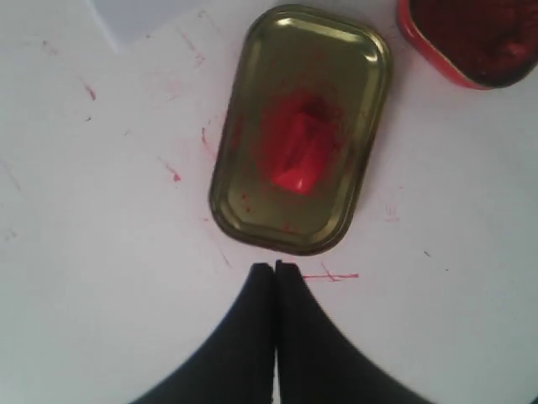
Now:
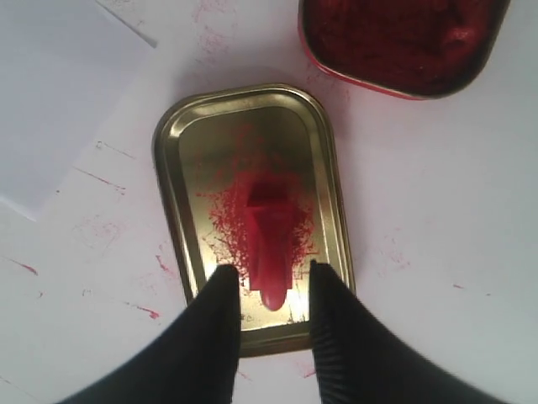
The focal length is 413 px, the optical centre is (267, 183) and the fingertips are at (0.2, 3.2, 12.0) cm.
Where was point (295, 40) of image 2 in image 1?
[390, 1]
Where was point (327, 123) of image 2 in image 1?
[387, 77]
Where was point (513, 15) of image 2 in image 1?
out of view
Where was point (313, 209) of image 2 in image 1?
[344, 143]
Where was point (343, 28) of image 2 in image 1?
[435, 9]
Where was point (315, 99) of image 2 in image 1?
[387, 53]
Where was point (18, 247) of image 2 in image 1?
[90, 69]
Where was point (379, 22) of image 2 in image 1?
[463, 14]
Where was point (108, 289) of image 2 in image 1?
[149, 140]
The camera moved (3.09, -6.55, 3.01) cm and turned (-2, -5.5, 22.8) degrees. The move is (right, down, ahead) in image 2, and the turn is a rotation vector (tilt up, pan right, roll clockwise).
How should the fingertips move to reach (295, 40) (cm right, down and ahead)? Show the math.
Match in image 1: (390, 1)
Lens distortion: small
Corrected for the turn = (390, 1) rotated by (2, 5.5, -22.8) degrees = (348, -64)
Disparity in y = -64 − 40 = -104 px
Pixels from centre = -64 − 183 = -247 px
Depth = (focal length × move down − pixels from centre × move ahead) / disparity = (413 × (-6.55) − (-247) × 3.01) / (-104) = (-2705.15 − (-743.47)) / (-104) = -1961.68 / (-104) = 18.9 cm
Right of the camera = (x − centre x) × depth / focal length = (295 − 267) × 18.9 / 413 = 1.3 cm
Down from the camera = (y − centre y) × depth / focal length = (40 − 183) × 18.9 / 413 = -6.5 cm
Offset = (right, down, depth) − fingertips = (1.3, -6.5, 18.9) − (0.2, 3.2, 12.0) = (1.1, -9.7, 6.9) cm
Between the fingers? no
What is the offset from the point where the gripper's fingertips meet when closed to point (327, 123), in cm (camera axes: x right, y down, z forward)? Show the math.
Match in image 1: (387, 77)
Lens distortion: small
Corrected for the turn = (387, 77) rotated by (2, 5.5, -22.8) degrees = (376, 11)
Disparity in y = 11 − 123 = -112 px
Pixels from centre = 11 − 183 = -172 px
Depth = (focal length × move down − pixels from centre × move ahead) / disparity = (413 × (-6.55) − (-172) × 3.01) / (-112) = (-2705.15 − (-517.72)) / (-112) = -2187.43 / (-112) = 19.5 cm
Right of the camera = (x − centre x) × depth / focal length = (327 − 267) × 19.5 / 413 = 2.8 cm
Down from the camera = (y − centre y) × depth / focal length = (123 − 183) × 19.5 / 413 = -2.8 cm
Offset = (right, down, depth) − fingertips = (2.8, -2.8, 19.5) − (0.2, 3.2, 12.0) = (2.6, -6.0, 7.5) cm
Between the fingers? no
